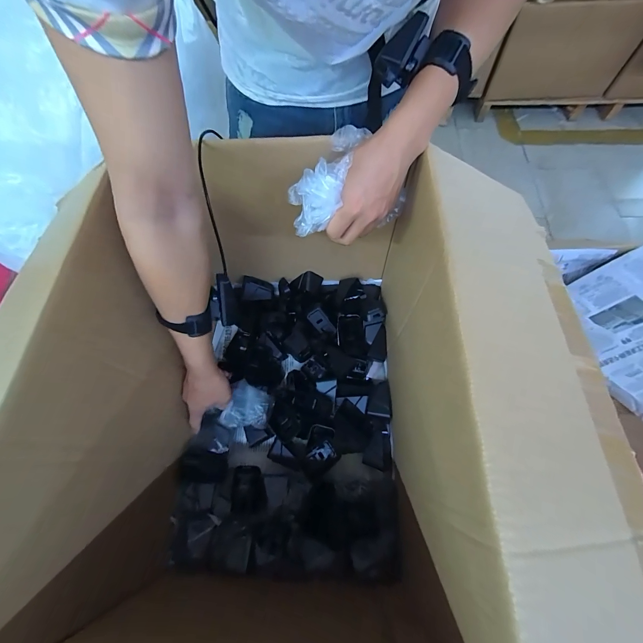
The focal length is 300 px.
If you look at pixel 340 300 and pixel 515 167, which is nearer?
pixel 340 300

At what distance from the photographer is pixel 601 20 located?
1311 mm

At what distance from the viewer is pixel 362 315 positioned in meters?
0.58

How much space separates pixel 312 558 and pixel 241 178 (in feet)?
1.85

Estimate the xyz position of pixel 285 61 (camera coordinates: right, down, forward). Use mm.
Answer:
(-48, -341, 390)

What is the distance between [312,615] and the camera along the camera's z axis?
41.3 cm

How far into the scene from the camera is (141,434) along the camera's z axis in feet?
1.26

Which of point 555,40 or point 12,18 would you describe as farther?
point 555,40

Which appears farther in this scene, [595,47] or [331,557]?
[595,47]

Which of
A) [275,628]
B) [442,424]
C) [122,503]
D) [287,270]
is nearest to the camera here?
[442,424]

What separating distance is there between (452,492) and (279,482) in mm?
316

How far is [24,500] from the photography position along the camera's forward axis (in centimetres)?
24.8

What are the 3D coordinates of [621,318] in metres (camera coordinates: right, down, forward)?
(0.673, -0.006, 0.669)

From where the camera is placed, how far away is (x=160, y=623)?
39.4 cm

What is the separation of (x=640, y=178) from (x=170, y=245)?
2150 millimetres

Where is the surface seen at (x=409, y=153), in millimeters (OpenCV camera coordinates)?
(94, -178, 316)

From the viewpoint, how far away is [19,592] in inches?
9.44

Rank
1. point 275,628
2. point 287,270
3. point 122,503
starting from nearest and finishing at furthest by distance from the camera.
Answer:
point 122,503, point 275,628, point 287,270

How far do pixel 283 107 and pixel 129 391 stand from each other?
0.44 m

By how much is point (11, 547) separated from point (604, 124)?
8.072 feet

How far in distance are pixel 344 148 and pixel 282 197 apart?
0.15m

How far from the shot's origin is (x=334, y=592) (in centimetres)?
42.0

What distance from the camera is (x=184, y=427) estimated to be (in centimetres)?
48.9
